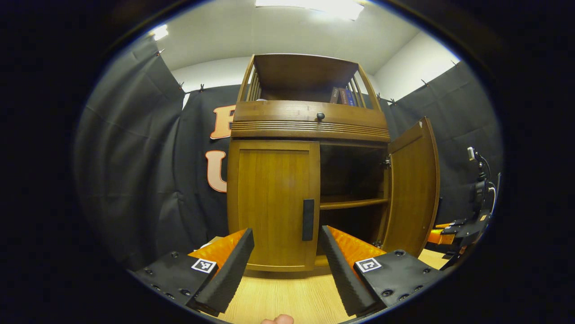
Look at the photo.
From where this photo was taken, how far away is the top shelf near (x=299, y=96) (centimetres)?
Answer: 89.2 centimetres
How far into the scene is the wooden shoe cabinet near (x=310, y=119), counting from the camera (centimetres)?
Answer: 45.7 centimetres
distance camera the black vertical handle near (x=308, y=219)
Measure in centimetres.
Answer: 39.5 centimetres
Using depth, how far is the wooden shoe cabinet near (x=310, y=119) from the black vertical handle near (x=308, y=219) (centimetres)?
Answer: 36.3 centimetres
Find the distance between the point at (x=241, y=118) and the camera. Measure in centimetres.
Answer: 45.1 centimetres
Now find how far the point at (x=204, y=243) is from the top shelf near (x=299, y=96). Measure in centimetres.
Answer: 147.4 centimetres
